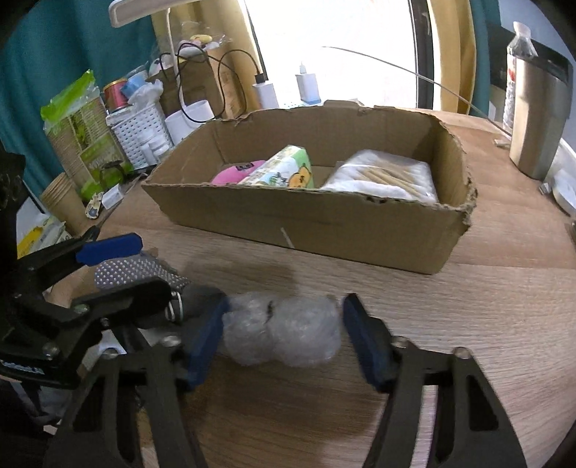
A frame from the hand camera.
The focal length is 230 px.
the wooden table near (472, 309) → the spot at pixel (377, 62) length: 1495 mm
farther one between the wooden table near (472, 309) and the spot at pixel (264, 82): the spot at pixel (264, 82)
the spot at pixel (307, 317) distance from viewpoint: 93 mm
